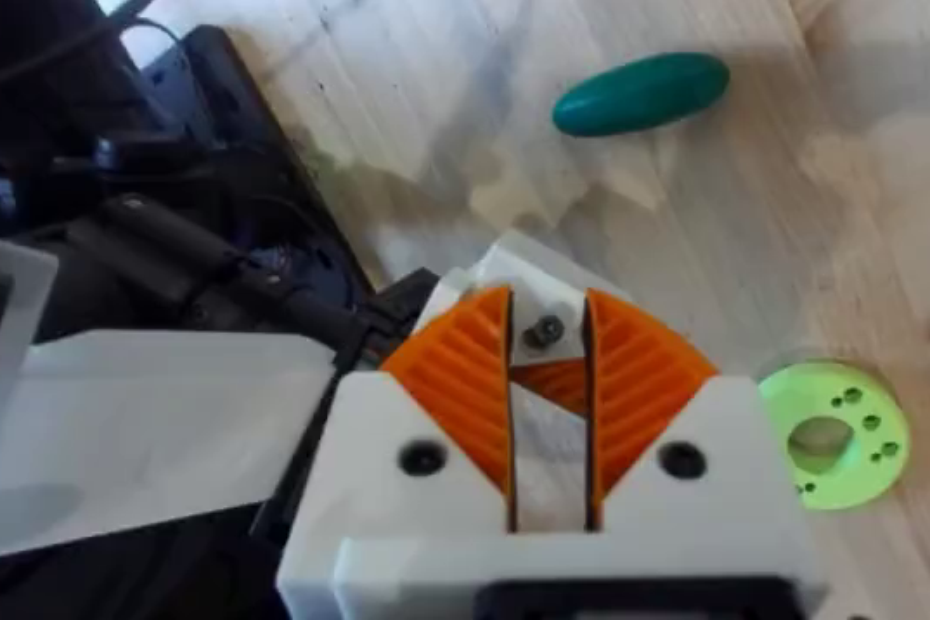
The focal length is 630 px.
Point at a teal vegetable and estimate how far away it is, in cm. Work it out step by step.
Position in the image: (641, 90)
Edges: (554, 124), (728, 66)
Apparent size = √((728 − 554)² + (124 − 66)²) = 183 px
True size ≈ 8.9 cm
Depth = focal length × true size ÷ apparent size = 630 × 8.9 ÷ 183 = 30.6 cm
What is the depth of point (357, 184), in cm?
39.0
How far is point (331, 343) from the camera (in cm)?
22.0
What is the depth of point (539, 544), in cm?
9.7
